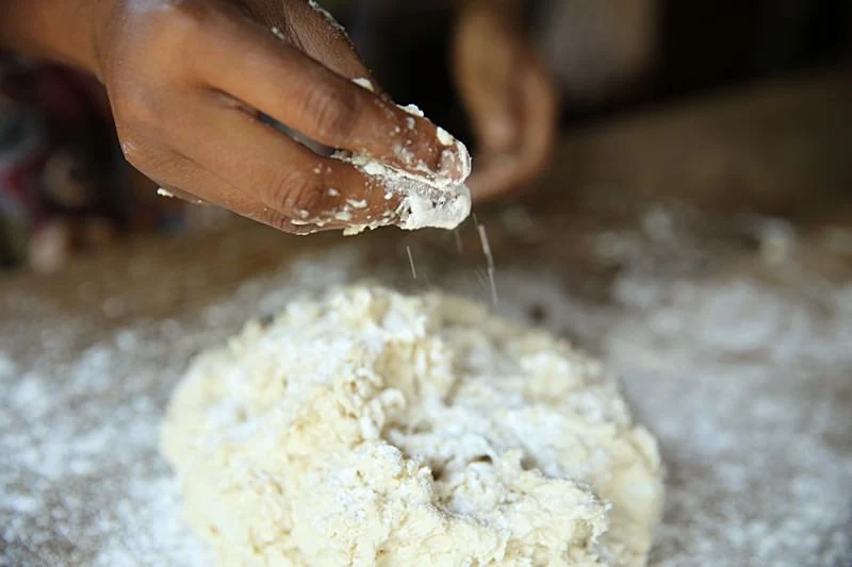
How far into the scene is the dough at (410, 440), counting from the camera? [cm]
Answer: 40.9 centimetres
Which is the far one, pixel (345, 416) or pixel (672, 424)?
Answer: pixel (672, 424)
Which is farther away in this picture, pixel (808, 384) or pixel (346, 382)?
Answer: pixel (808, 384)
